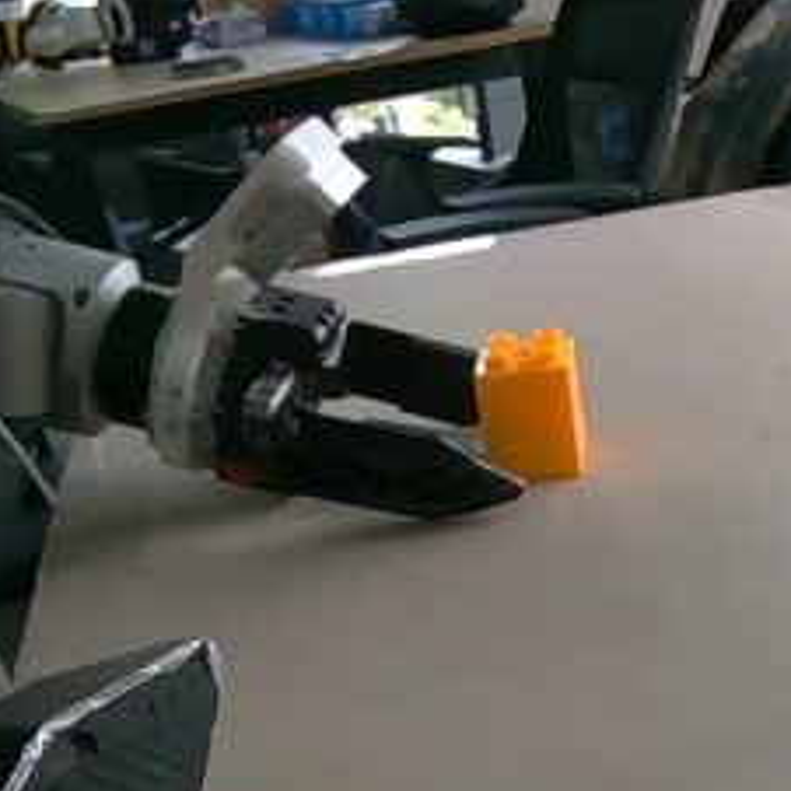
Q: Compute the real length of the yellow-orange cube @ <526, 376>. I need it in metres. No need to be exact.
A: Roughly 0.04 m.
Q: What's the range from the camera to the yellow-orange cube @ <526, 376>? I need it in metres. No need to be exact.
A: Roughly 0.43 m.
Q: need width of the yellow-orange cube @ <526, 376>
I need it in metres. No need to be exact.
A: Roughly 0.03 m.
